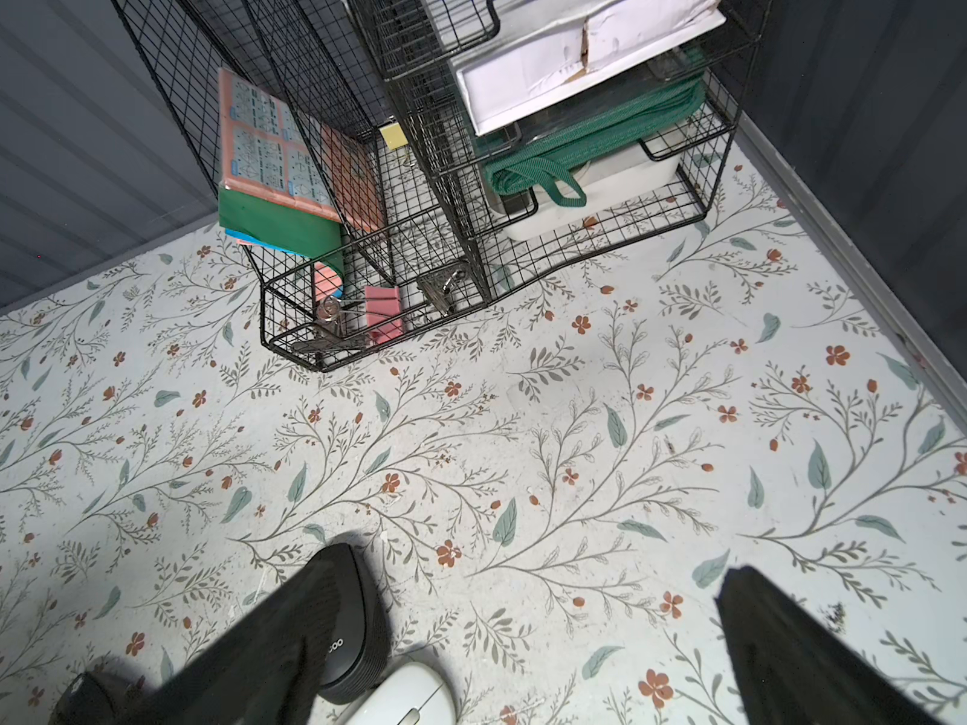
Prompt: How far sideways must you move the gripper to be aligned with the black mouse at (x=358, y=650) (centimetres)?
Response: 12.3 cm left

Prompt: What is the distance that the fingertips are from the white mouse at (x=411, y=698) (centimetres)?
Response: 25.2 cm

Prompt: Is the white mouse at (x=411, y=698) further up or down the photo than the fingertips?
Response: down

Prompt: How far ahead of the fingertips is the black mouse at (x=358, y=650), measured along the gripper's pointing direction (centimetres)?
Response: 10.3 cm

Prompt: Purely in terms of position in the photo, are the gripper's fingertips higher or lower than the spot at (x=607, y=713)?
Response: higher

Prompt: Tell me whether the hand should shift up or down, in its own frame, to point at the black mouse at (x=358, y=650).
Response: down

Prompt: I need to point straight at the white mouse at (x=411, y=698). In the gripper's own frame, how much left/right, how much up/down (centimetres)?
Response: 8.3 cm left / 22.3 cm down

